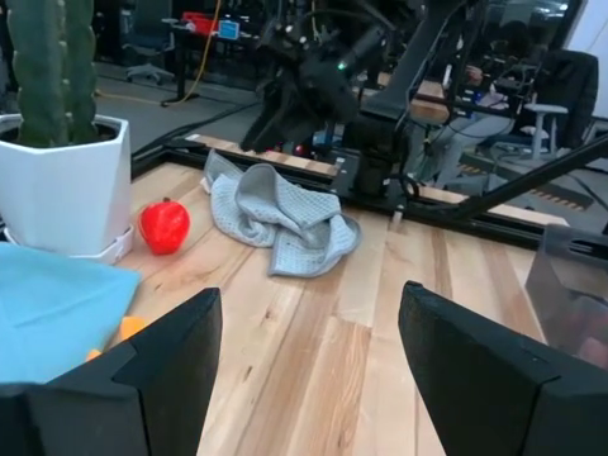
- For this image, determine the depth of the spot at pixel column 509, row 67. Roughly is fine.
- 243 cm
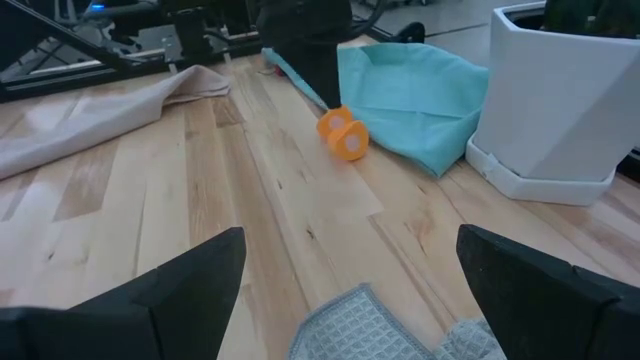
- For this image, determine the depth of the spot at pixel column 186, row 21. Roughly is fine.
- 61 cm
